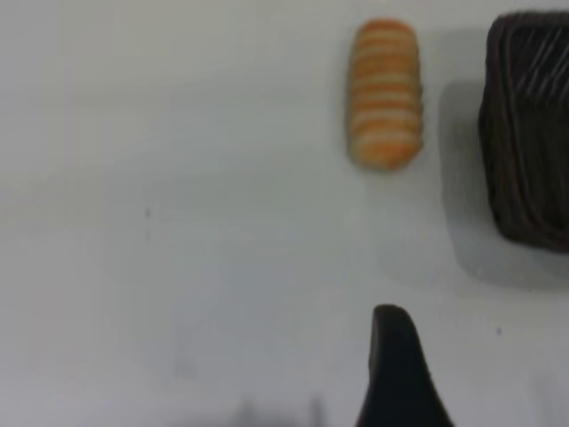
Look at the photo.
1. How far is it from the surface at (22,116) over to the bread @ (384,93), in centimetres? Tell me briefly.
Straight-line distance, the surface at (22,116) to the bread @ (384,93): 31.6 cm.
2. How far away does the bread @ (384,93) sit from the point where this was shot, in centimetres? Use a full sentence.
The bread @ (384,93) has a depth from the camera of 46.3 cm.
3. Would you say the surface at (501,123) lies more than 21 cm from where the camera is?
Yep
